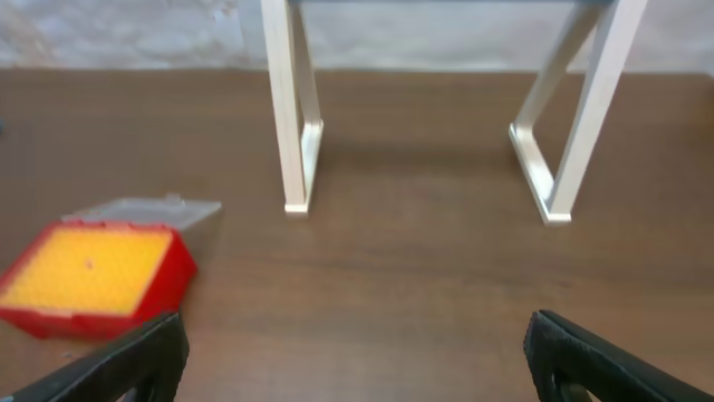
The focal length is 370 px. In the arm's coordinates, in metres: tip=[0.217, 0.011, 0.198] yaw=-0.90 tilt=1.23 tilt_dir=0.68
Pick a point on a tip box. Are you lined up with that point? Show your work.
Tip box: at (95, 274)
Spot straight below the gripper: below the picture
Gap right in the picture ≈ -0.218 m
Gap up in the picture ≈ 0.107 m
Picture right, in the arm's axes = (cos(yaw), sin(yaw)) = (cos(-0.90), sin(-0.90)) = (0.622, -0.783)
Picture up, in the arm's axes = (-sin(yaw), cos(yaw)) = (0.783, 0.622)
Move = gap right × picture right + gap up × picture up = -0.218 × (0.622, -0.783) + 0.107 × (0.783, 0.622) = (-0.052, 0.237) m
Goal = tip + move = (0.217, 0.011) + (-0.052, 0.237) = (0.165, 0.248) m
Distance to move = √((-0.052)² + 0.237²) = 0.243 m
Lined up (within 0.02 m)? 0.243 ≥ 0.02, so no
